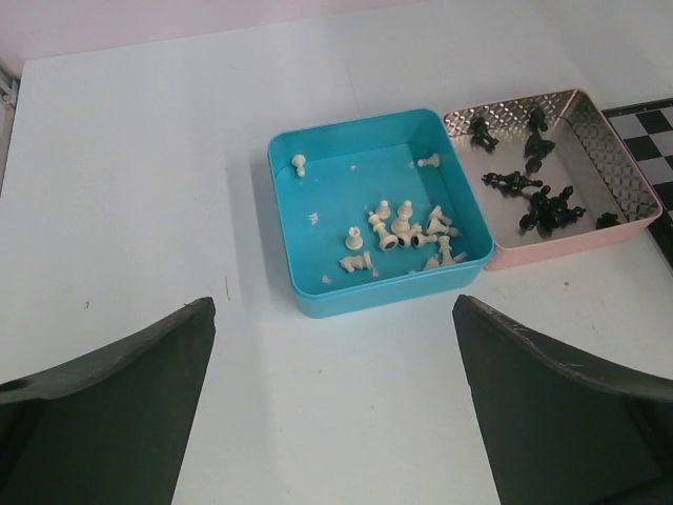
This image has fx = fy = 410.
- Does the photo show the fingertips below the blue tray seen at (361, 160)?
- yes
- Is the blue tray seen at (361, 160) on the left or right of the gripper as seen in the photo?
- right
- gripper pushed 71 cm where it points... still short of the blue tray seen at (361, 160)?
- no
